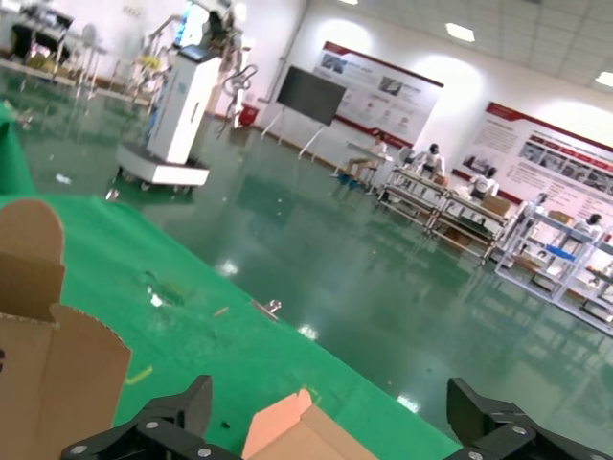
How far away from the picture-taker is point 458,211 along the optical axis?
614.1 cm

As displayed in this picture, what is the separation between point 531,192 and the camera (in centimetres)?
625.3

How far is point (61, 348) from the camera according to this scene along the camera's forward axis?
228mm

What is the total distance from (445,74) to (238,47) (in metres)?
4.981

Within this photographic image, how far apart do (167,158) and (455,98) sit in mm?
5492

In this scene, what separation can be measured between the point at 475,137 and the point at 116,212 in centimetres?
675.8

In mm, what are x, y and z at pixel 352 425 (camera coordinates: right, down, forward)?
(74, 322, 621)

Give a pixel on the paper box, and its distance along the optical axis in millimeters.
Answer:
[292, 433], 537 millimeters

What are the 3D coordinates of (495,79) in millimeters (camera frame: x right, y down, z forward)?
(3191, -2617, 6343)

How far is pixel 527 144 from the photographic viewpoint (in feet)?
20.508

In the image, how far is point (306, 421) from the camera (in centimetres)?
57.5

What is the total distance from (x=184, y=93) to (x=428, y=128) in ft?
16.776

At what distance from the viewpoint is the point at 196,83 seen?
8.845 ft

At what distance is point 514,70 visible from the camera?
6245mm

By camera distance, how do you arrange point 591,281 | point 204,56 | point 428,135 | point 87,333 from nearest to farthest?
point 87,333, point 204,56, point 591,281, point 428,135

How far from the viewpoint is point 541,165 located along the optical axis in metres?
6.188

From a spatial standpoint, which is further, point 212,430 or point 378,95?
point 378,95

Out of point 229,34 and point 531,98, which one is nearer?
point 229,34
